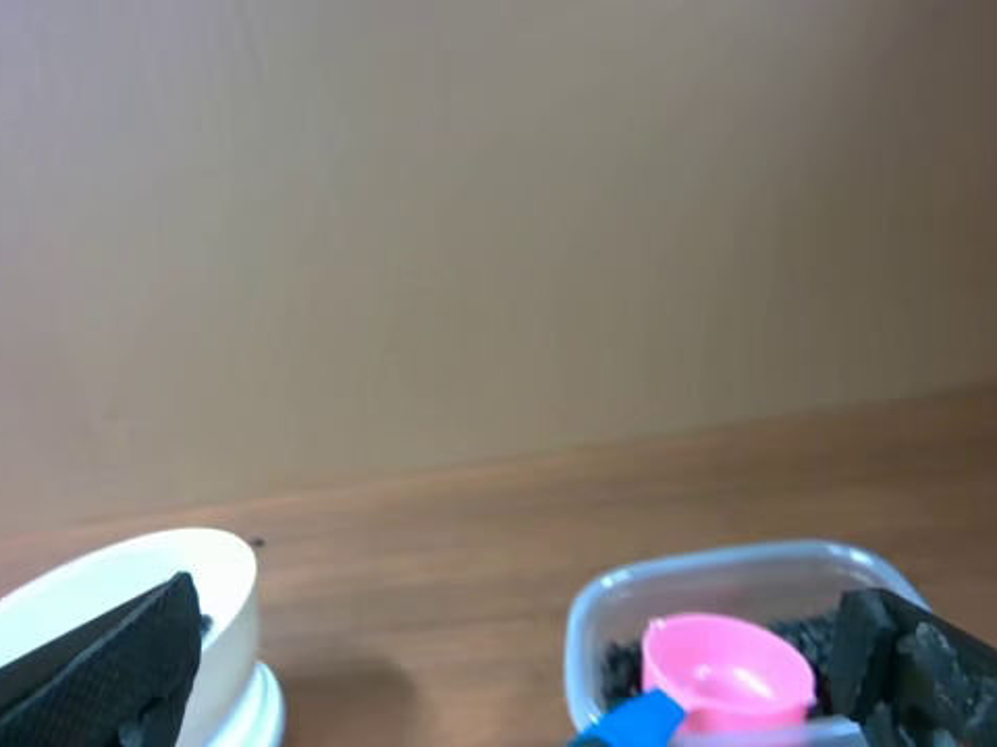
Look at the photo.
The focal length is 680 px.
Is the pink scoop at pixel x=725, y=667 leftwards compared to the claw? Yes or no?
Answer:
no
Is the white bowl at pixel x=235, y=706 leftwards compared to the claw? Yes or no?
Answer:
yes
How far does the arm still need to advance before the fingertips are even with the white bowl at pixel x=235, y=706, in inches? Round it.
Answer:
7 inches
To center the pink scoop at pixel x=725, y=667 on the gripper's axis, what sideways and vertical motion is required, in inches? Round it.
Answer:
right 4 inches and down 7 inches
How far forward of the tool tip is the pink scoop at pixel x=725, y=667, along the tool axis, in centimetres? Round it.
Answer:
16 centimetres
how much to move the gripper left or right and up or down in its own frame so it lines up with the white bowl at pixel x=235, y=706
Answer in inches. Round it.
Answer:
left 6 inches and down 9 inches
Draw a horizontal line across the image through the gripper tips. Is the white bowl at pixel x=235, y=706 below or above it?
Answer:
below
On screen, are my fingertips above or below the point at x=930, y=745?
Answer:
above
